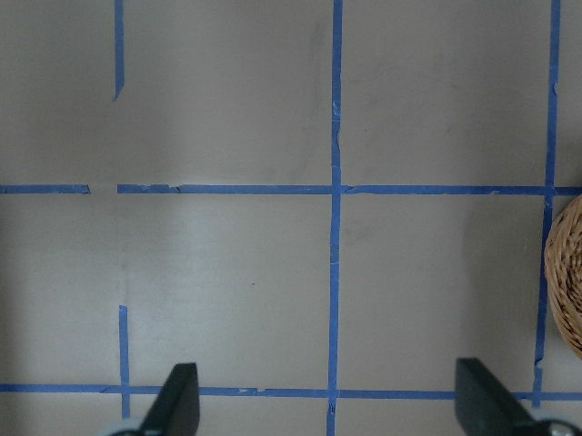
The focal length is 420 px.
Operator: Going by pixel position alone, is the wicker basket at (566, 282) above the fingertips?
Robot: yes
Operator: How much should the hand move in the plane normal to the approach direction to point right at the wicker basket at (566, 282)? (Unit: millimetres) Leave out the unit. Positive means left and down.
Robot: [-249, 28]
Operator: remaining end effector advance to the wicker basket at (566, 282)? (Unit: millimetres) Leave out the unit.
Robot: 245
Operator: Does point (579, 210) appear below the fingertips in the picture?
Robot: no
